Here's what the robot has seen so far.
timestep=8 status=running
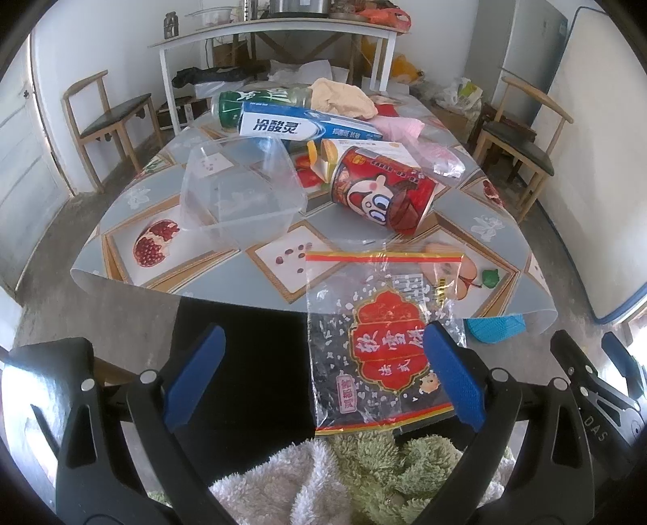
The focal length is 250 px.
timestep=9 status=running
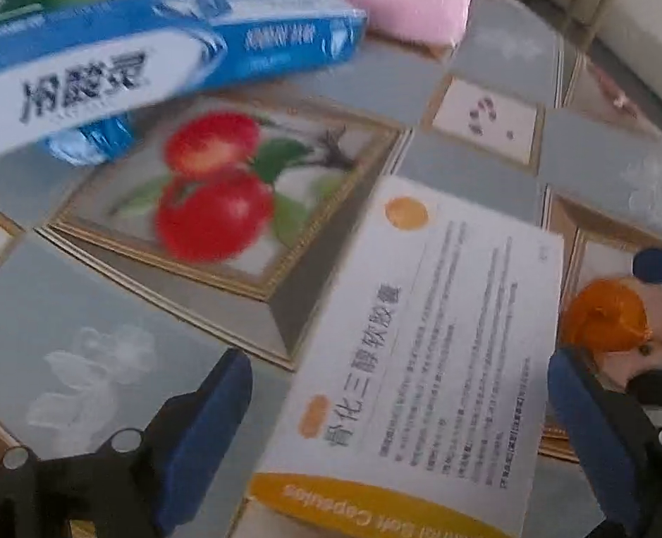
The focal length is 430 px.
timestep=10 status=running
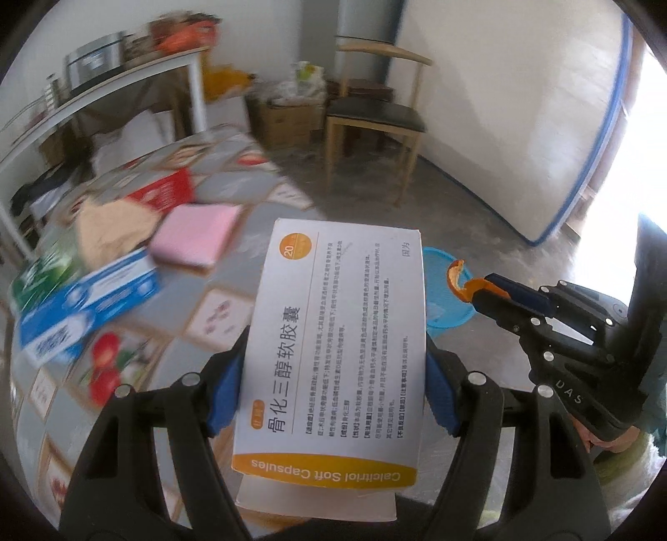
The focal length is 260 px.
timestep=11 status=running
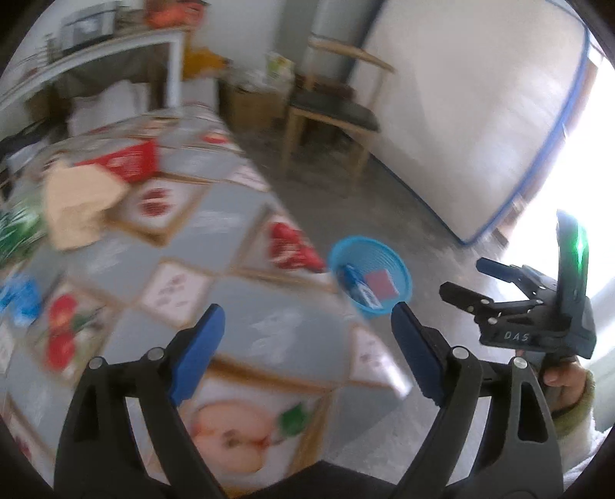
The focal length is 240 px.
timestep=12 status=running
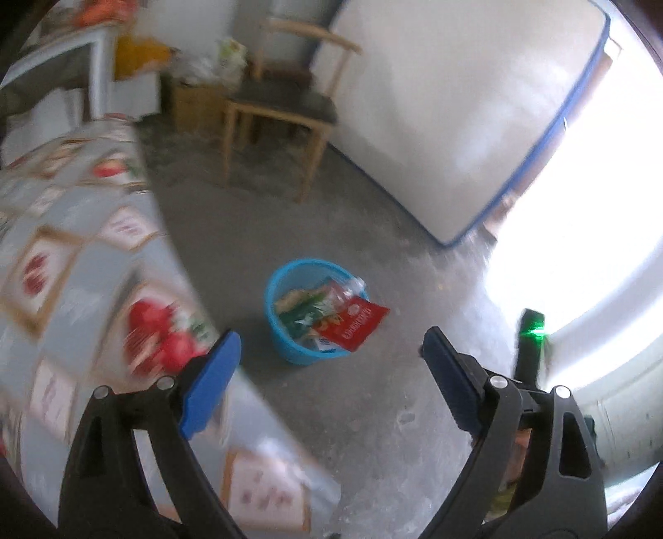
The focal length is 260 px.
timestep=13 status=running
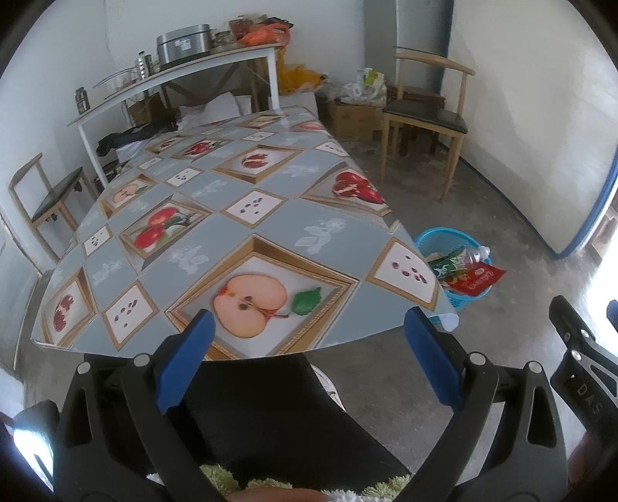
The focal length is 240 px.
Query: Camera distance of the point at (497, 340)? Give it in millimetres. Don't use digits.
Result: Five hundred fifty-four millimetres.
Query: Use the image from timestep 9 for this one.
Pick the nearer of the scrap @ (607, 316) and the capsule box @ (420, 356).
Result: The capsule box.
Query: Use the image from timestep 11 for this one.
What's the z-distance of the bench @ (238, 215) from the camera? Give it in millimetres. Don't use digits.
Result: Two hundred eighty-four millimetres.
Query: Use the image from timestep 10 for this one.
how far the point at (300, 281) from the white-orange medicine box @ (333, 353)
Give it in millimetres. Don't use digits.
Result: Thirty-three millimetres.
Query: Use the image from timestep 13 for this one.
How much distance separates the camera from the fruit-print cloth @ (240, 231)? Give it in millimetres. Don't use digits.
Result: Two hundred sixty-one millimetres.
